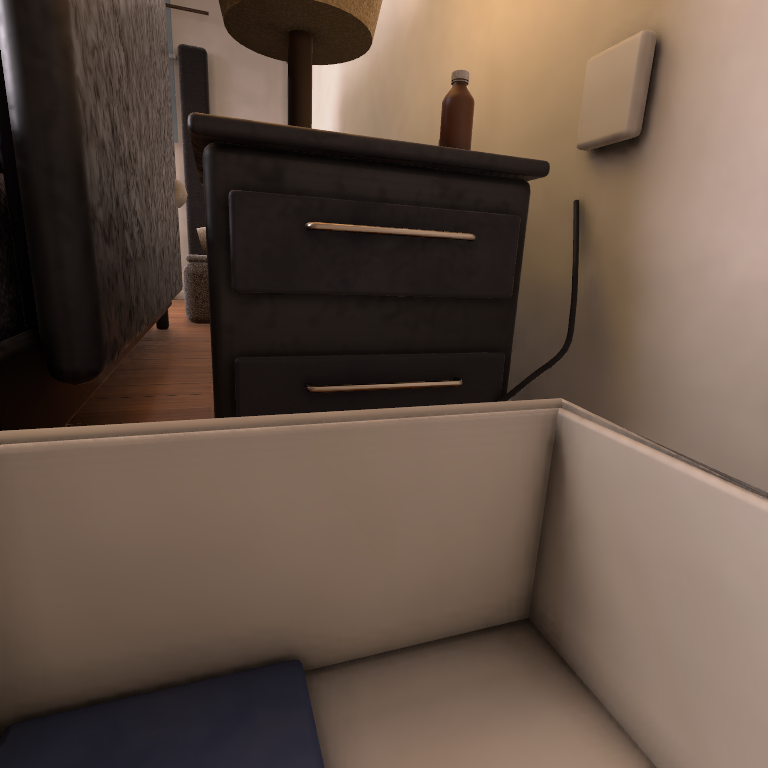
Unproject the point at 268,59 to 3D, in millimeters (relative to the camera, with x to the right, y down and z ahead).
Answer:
(-952, -2676, 3890)

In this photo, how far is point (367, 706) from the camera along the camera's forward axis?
1.380 ft

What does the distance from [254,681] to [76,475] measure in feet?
0.76

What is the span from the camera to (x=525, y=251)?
99.7 centimetres

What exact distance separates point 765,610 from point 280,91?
4645 mm

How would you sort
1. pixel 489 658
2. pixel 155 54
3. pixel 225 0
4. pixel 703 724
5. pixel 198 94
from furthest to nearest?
pixel 198 94 > pixel 155 54 > pixel 225 0 > pixel 489 658 > pixel 703 724

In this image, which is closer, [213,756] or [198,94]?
[213,756]

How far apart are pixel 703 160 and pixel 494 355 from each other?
38.3cm

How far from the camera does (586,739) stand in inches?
15.76

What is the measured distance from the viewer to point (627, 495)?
15.48 inches

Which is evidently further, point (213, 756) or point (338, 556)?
point (338, 556)

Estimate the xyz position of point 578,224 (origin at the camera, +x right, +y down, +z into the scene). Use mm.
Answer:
(342, -280, 829)

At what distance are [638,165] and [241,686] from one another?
0.85 m

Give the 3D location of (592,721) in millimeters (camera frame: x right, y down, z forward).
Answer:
(184, 298, 417)

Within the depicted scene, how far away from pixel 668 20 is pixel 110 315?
933 millimetres

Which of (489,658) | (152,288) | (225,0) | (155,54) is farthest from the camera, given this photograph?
(155,54)

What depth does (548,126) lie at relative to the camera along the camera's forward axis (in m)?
0.91

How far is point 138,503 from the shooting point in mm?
359

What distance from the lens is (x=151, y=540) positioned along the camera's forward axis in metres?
0.37

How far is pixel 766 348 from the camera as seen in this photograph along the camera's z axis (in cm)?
56.5

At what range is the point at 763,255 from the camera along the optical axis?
564mm

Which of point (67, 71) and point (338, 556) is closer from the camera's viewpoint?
point (338, 556)

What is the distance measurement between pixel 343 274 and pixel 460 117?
12.78 inches
